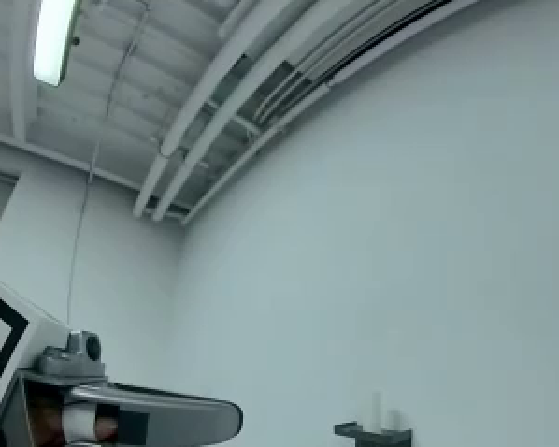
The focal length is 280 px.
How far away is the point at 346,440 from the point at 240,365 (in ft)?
2.185

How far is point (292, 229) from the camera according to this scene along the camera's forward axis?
3.908 feet

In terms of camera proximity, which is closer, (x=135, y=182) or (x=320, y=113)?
(x=320, y=113)

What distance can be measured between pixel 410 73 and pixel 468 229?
731mm

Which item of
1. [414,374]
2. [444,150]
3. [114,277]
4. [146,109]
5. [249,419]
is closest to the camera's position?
[414,374]

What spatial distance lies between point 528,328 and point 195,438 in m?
0.558

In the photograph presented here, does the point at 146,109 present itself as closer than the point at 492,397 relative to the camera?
No

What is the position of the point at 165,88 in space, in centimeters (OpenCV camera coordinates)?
(-73.8, -87.3, 187.3)

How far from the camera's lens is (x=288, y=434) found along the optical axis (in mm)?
751

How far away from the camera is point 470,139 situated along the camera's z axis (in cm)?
66.4

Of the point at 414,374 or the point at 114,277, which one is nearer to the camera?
the point at 414,374

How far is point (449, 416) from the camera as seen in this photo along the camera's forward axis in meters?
0.404

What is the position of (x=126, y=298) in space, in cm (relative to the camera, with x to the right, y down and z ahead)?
(-129.5, 54.4, 229.0)

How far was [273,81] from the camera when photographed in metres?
1.561

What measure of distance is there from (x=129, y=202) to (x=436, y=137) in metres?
2.583

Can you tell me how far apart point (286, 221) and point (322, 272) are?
0.382m

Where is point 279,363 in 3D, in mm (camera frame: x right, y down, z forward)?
(-17, 485, 924)

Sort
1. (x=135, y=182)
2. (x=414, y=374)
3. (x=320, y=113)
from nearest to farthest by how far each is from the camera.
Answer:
(x=414, y=374), (x=320, y=113), (x=135, y=182)

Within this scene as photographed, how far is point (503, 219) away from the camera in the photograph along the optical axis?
0.500 metres

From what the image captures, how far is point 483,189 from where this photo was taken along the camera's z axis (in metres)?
0.571

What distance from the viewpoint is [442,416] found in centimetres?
41.6

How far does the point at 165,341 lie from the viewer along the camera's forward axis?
7.506ft

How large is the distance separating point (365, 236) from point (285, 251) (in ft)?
1.385
